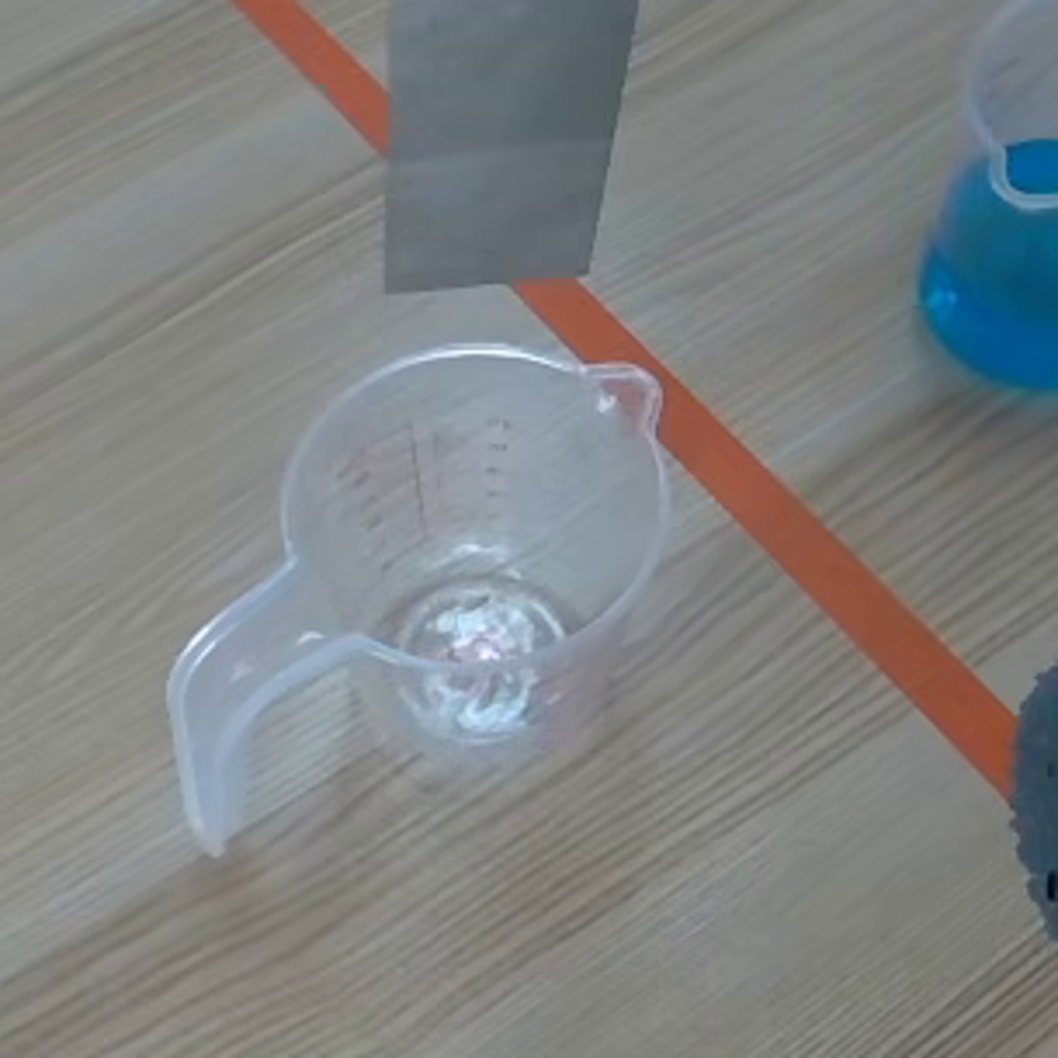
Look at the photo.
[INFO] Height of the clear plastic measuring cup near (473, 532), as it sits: 0.09 m
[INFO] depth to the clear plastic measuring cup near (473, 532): 0.41 m
